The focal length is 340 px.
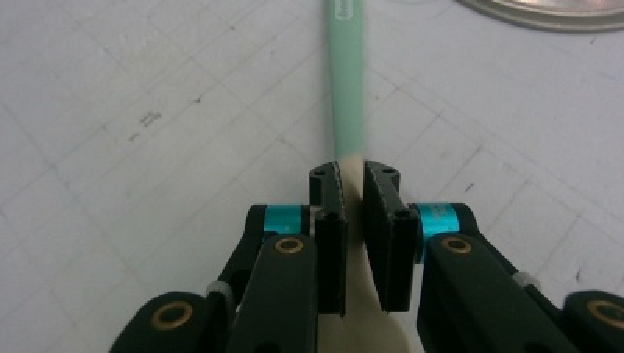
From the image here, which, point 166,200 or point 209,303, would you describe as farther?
point 166,200

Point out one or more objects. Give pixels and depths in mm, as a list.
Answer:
- green-handled spatula (345, 72): 140 mm

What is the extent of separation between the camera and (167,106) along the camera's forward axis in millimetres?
142

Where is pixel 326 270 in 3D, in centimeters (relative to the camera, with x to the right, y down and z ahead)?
(0.3, 2.1, 7.5)

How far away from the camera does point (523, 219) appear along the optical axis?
11.4cm

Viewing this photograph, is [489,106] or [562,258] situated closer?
[562,258]

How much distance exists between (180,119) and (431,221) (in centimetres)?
10.7

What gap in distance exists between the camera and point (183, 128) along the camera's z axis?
13.7cm

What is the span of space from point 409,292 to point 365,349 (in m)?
0.021

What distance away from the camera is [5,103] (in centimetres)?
14.9

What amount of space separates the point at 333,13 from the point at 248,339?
0.146 meters

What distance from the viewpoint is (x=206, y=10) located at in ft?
0.529

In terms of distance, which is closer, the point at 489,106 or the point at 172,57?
the point at 489,106

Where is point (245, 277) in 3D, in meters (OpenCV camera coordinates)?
(-0.014, 0.021, 0.072)

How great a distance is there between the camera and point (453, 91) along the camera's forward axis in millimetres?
135

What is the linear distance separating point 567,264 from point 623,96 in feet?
0.241

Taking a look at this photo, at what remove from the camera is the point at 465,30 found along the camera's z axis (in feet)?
0.478

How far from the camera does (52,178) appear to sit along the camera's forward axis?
133 mm
